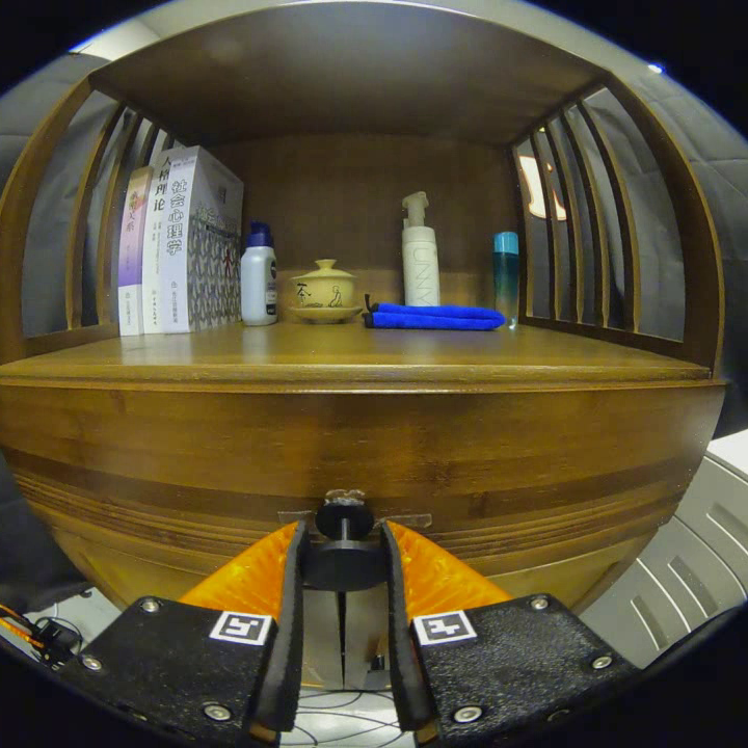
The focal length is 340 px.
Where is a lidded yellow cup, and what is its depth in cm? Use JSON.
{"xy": [324, 292], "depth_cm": 36.6}
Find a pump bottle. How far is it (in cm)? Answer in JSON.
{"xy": [419, 255], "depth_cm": 38.1}
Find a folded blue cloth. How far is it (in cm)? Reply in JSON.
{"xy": [436, 316], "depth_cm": 32.5}
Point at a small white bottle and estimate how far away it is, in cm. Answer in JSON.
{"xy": [259, 274], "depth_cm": 35.7}
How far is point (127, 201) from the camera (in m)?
0.280
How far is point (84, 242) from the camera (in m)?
0.243
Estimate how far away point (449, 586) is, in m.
0.087
